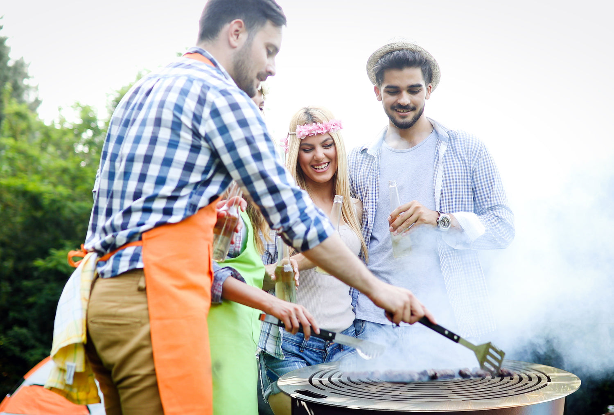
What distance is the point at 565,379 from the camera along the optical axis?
209cm

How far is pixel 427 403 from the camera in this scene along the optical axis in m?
1.77

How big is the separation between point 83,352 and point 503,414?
143 centimetres

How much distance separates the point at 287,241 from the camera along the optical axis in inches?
63.0

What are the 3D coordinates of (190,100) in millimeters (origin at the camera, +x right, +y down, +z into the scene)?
(-354, -326, 1484)

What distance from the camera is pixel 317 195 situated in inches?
121

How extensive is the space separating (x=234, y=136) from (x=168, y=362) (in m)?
0.69

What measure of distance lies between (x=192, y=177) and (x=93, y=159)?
5501 mm

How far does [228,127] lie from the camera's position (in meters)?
1.48

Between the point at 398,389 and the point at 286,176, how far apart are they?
1.10 m

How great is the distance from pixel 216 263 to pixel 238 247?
0.45 feet

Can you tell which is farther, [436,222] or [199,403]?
[436,222]

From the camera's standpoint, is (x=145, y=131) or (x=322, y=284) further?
(x=322, y=284)

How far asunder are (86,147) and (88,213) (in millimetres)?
1143

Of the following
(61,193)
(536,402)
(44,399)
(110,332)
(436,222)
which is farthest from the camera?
(61,193)

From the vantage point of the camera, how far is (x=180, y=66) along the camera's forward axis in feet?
5.33

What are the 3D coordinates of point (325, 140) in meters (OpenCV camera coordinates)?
(0.11, -0.41, 2.99)

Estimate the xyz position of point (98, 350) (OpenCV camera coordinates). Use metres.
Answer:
(-0.63, 0.43, 1.47)

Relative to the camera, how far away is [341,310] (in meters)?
2.77

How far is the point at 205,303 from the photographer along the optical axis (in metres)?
1.53

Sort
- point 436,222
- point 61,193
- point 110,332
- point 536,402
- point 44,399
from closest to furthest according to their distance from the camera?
point 110,332, point 536,402, point 436,222, point 44,399, point 61,193

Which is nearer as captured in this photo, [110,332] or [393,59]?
[110,332]

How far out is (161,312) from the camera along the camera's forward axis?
1.42 metres
